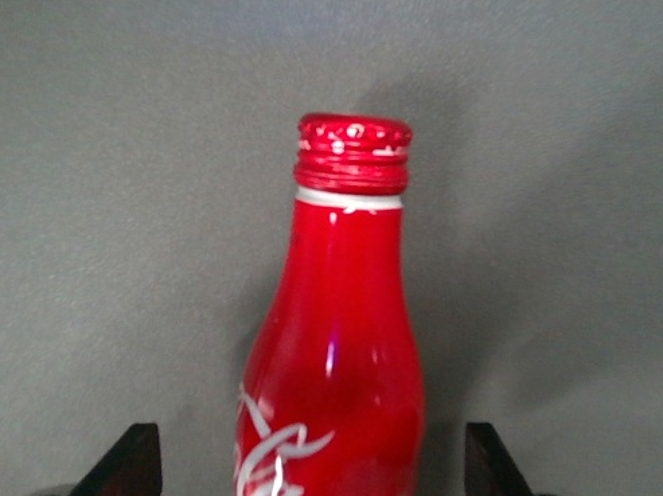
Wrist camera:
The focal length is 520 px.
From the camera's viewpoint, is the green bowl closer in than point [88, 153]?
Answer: There isn't a green bowl in this view.
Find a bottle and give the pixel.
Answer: [334, 389]
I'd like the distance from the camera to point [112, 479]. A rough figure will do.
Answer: approx. 112 mm
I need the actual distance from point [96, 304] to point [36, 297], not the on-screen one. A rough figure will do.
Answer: approx. 20 mm
